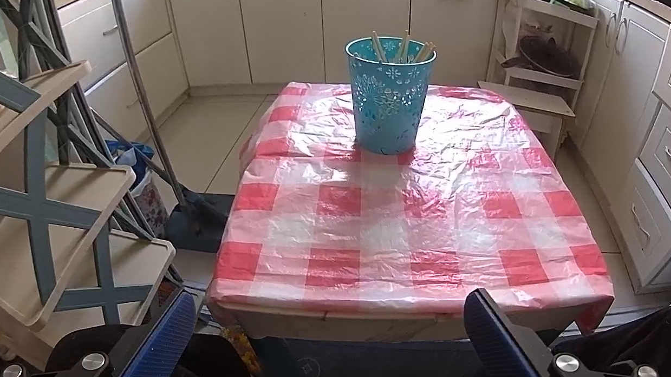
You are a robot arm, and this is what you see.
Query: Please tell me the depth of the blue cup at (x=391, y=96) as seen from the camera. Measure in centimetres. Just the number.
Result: 44.2
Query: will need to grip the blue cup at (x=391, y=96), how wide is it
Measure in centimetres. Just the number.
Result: 11.3
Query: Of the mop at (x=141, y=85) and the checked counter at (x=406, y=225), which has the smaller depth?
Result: checked counter
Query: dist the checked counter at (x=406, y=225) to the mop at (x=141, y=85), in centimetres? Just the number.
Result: 56.1
